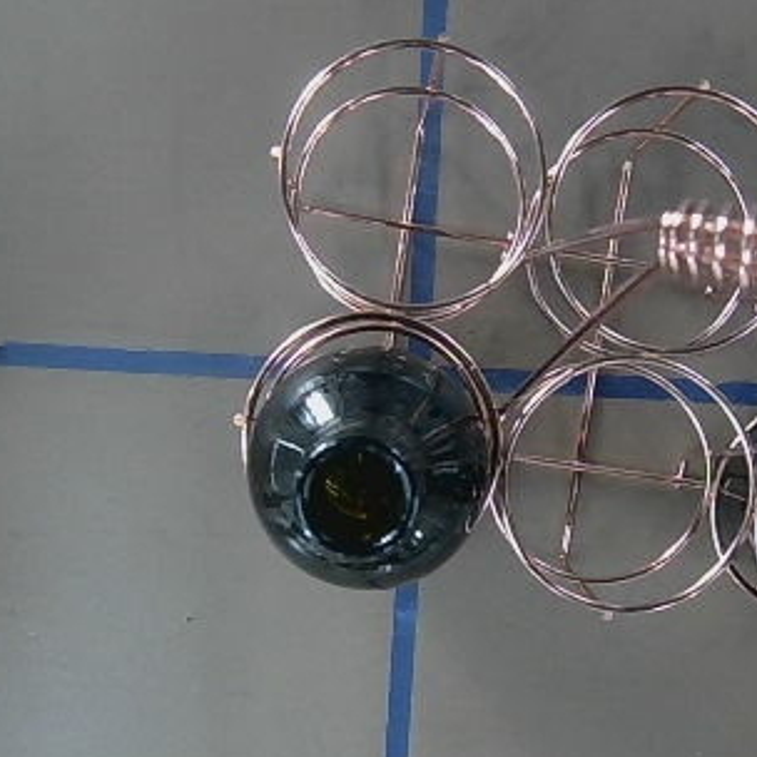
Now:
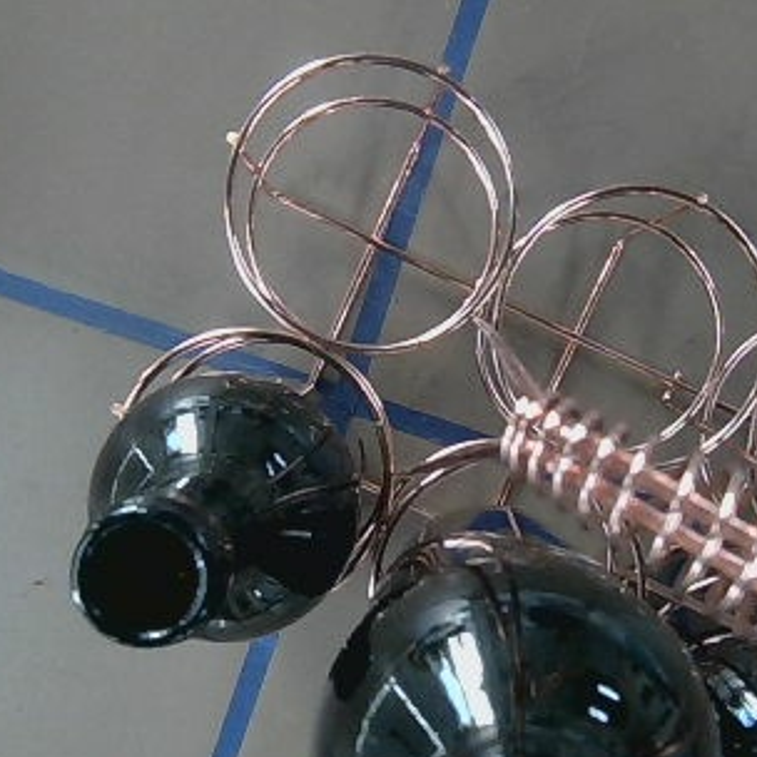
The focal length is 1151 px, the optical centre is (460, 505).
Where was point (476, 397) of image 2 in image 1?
[537, 335]
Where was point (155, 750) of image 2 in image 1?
[334, 743]
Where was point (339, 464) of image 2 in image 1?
[459, 400]
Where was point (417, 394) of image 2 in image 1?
[481, 353]
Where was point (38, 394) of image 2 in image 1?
[144, 448]
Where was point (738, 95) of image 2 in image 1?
[697, 0]
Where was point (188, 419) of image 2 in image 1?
[315, 397]
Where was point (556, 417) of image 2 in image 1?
[698, 217]
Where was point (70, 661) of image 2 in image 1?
[237, 682]
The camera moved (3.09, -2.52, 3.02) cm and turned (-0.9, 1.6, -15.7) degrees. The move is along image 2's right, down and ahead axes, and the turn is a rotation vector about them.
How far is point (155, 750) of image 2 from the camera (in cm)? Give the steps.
Match in image 1: (334, 743)
Lens distortion: small
With the camera's turn undone = (334, 743) rotated by (0.9, -1.6, 15.7) degrees = (245, 678)
Shift in x = 245 − 155 = 90 px
Pixels from centre = 245 − 460 = -215 px
Depth = (focal length × move right − pixels from centre × move ahead) / shift = (1151 × 3.09 − (-215) × 3.02) / 90 = (3556.59 − (-649.3)) / 90 = 4205.89 / 90 = 46.7 cm
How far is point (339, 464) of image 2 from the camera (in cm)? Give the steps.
Match in image 1: (459, 400)
Lens distortion: small
With the camera's turn undone = (459, 400) rotated by (0.9, -1.6, 15.7) degrees = (458, 381)
Shift in x = 458 − 339 = 119 px
Pixels from centre = 458 − 460 = -2 px
Depth = (focal length × move right − pixels from centre × move ahead) / shift = (1151 × 3.09 − (-2) × 3.02) / 119 = (3556.59 − (-6.04)) / 119 = 3562.63 / 119 = 29.9 cm
